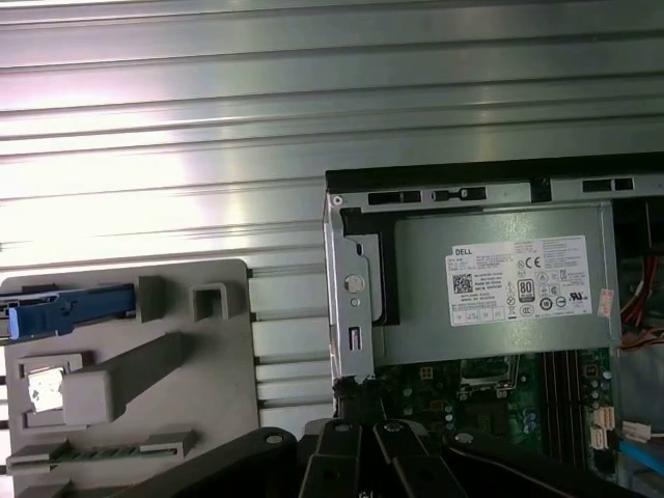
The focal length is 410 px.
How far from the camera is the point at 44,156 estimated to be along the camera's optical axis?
367 millimetres

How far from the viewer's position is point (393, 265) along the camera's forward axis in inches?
8.09

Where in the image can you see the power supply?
(498, 279)

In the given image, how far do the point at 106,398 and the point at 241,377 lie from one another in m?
0.149

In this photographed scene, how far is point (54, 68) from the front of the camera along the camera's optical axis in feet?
1.208

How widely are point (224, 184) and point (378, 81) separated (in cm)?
16.8

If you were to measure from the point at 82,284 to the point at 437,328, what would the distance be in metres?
0.311

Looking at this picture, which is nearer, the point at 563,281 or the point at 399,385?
the point at 563,281

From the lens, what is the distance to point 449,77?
0.375 meters

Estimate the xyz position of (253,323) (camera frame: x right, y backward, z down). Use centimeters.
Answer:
(-7.0, -36.8, 6.2)

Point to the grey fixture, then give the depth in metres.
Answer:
(208, 395), 0.362 metres

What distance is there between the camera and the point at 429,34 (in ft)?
1.231

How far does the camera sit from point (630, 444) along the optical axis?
336 millimetres

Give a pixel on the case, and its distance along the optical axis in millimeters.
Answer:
[349, 279], 202 millimeters

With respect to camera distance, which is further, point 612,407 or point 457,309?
point 612,407

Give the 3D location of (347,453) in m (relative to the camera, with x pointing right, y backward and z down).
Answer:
(0.004, -0.099, 0.048)

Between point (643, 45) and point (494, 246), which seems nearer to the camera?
point (494, 246)

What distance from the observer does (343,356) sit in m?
0.200

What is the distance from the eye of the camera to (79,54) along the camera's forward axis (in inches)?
14.52

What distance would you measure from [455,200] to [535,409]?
0.819 feet
